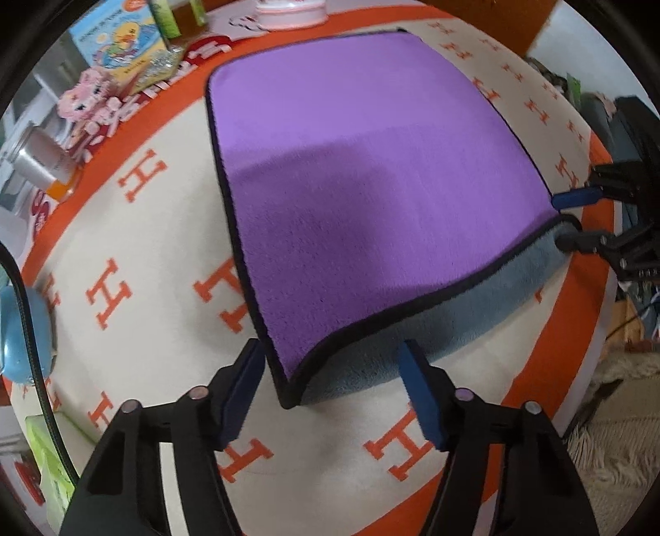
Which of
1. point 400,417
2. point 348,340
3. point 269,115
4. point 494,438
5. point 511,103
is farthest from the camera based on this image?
point 511,103

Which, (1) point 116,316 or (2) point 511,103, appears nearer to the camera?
(1) point 116,316

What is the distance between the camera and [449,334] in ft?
0.434

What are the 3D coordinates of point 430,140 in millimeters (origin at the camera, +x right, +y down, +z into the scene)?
(85, -114, 174)

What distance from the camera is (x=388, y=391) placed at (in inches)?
5.58

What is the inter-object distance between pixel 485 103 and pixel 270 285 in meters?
0.294

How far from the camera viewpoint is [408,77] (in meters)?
0.191

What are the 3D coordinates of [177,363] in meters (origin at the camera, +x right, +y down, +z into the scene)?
(-0.099, 0.055, 0.140)

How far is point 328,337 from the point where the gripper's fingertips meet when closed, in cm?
1.7

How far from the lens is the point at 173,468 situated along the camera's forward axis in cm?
12.3

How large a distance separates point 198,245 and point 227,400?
116 mm

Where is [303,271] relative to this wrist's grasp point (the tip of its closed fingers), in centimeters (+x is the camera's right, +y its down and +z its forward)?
(-1.4, -3.9, 1.9)

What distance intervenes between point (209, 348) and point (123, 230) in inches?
5.00

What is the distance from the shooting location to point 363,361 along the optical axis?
0.118 metres

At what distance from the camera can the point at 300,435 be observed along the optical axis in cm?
13.5

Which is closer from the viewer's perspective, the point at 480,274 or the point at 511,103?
the point at 480,274

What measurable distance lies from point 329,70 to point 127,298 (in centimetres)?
27.0

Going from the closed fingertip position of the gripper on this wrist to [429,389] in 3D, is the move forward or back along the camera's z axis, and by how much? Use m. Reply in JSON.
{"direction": "back", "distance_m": 0.053}

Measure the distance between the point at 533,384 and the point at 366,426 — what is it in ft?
0.470

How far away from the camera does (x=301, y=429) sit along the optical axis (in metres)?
0.136

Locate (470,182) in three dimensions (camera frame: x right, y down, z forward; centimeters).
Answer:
(11.3, -7.6, 16.8)

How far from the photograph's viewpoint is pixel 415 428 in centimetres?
13.7

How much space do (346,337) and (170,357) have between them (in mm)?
119

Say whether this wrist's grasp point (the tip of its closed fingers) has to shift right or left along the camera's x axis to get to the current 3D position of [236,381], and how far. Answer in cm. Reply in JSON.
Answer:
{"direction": "left", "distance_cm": 3.3}

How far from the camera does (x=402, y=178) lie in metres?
0.165

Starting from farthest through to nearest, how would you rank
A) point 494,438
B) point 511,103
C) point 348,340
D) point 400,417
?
point 511,103 > point 400,417 > point 348,340 > point 494,438

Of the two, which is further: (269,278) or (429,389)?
(269,278)
